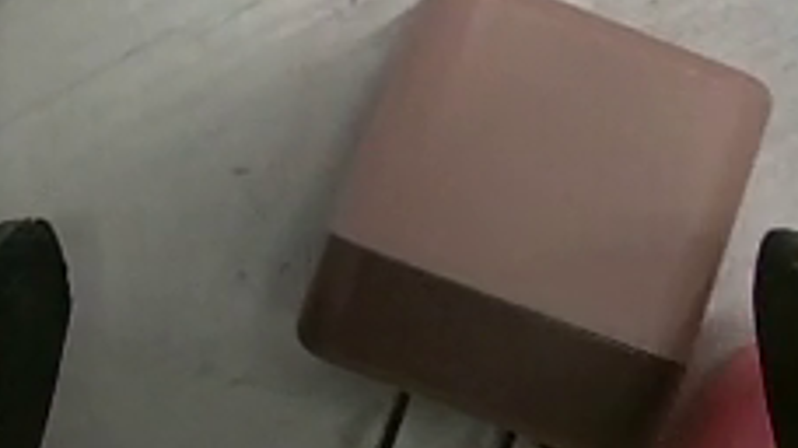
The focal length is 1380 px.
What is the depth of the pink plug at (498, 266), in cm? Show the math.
Actual size ≈ 4.0 cm
Opposite edges: (333, 209), (694, 334)
Size in pixels = √((694 − 333)² + (334 − 209)²) = 382 px
Depth = focal length × actual size ÷ size in pixels = 1380 × 4.0 ÷ 382 = 14.5 cm
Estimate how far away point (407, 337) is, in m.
0.143
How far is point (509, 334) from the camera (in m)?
0.144
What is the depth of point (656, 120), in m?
0.146
